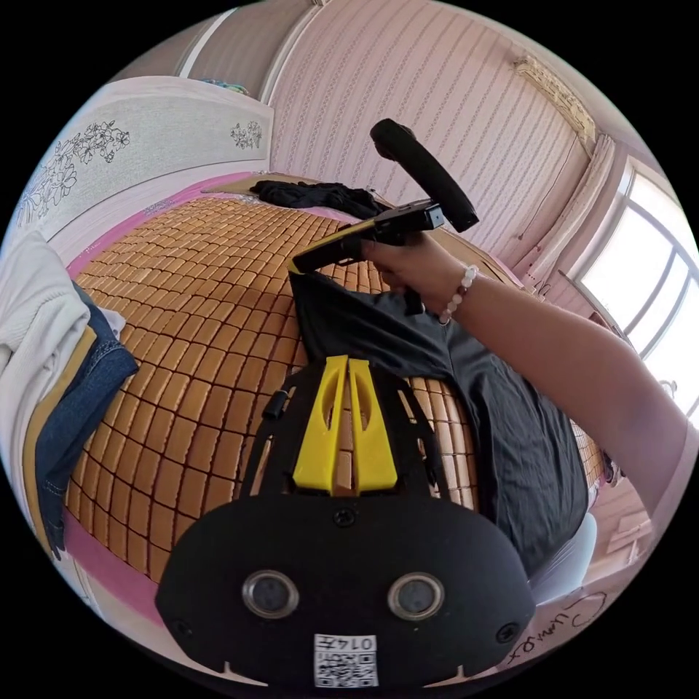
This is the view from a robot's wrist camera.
**Question:** Given the spot at column 507, row 490 and the spot at column 194, row 386, return the one farther from the camera.
**Answer:** The spot at column 507, row 490.

**Question:** Depth-wise, the spot at column 515, row 407 or the spot at column 480, row 476: which comes first?
**Answer:** The spot at column 480, row 476.

**Question:** From this vantage point, how far off is the spot at column 239, row 358 (centimetres)?
**Answer:** 23.3 cm.

**Question:** How far away does the spot at column 223, row 398 sit from the point where this was shot (centimetres)?
**Answer:** 19.8 cm.

